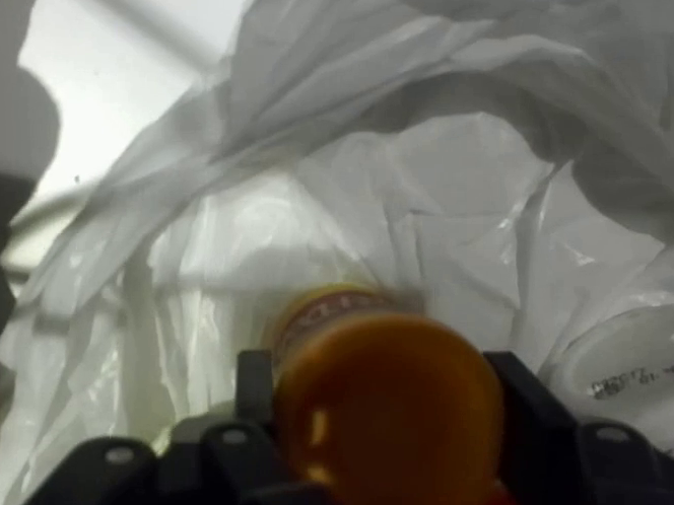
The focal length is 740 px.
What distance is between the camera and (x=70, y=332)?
0.538ft

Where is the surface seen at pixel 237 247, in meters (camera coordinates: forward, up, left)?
(0.190, 0.001, 0.026)

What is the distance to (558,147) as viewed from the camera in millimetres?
195

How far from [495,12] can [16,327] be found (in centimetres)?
12.1

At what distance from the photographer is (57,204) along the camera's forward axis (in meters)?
0.186

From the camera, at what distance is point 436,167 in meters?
0.192

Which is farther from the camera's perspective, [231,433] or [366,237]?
[366,237]

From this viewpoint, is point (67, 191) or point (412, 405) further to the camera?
point (67, 191)

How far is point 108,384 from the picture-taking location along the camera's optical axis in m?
0.173

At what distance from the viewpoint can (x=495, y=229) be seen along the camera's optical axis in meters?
0.198

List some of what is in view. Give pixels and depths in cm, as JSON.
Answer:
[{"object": "orange tub", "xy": [392, 411], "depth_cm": 14.9}]

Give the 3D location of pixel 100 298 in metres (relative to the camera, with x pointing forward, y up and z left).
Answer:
(0.168, -0.011, 0.055)

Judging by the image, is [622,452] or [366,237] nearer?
[622,452]

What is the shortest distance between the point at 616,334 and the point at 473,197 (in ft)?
0.166

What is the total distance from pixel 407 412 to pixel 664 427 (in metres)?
0.060

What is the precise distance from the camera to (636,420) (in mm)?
171

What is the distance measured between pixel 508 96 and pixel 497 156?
0.014m

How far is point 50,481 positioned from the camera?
104mm
